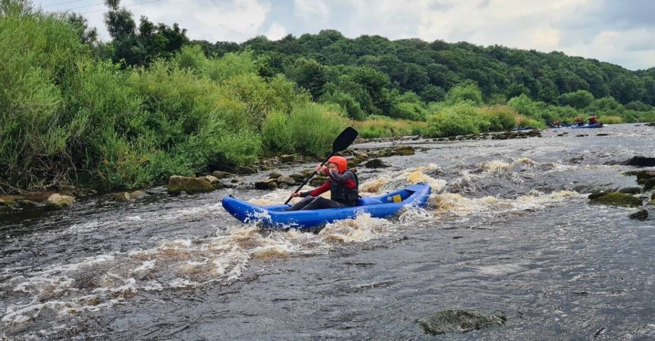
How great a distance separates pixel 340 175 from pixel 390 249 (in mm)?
2048

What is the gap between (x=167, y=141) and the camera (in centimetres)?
1553

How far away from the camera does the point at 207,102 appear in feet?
56.4

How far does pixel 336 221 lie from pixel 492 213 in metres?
2.97

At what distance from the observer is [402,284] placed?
510 cm

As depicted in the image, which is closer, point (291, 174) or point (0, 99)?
point (0, 99)

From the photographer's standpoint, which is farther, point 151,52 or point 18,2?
point 151,52

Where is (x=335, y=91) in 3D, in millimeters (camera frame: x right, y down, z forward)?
(778, -7976, 48094)

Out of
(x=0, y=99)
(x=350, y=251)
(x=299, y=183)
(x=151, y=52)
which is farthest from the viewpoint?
(x=151, y=52)

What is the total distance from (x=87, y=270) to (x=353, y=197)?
13.9ft

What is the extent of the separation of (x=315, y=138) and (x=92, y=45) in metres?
13.6

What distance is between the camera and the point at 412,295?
474 cm

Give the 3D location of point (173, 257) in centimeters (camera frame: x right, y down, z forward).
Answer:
(-205, 116, 636)

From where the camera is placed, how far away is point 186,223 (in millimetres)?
8625

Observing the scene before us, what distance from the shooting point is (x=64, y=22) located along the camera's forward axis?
1558cm

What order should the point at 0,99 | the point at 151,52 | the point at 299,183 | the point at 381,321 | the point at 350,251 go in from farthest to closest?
the point at 151,52, the point at 299,183, the point at 0,99, the point at 350,251, the point at 381,321

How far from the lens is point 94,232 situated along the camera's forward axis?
8.15m

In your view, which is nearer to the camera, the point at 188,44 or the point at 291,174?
the point at 291,174

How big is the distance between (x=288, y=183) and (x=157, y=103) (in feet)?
19.3

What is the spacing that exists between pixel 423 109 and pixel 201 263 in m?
54.2

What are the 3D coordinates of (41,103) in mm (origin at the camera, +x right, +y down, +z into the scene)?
(-6717, -1579, 11242)

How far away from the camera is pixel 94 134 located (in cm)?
1350

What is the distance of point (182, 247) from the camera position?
688 centimetres
